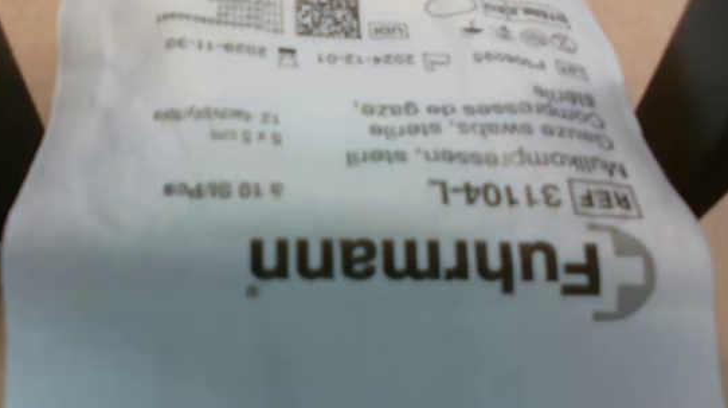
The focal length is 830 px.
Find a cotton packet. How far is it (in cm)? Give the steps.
Position in the image: (343, 193)
Edge pixels: (26, 181), (668, 181)
Apparent size = 668 − 26 = 642 px
Physical size ≈ 7.0 cm
Depth = focal length × physical size ÷ apparent size = 830 × 7.0 ÷ 642 = 9.0 cm
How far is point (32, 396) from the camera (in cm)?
8.1
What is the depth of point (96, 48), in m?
0.099
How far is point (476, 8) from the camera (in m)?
0.106
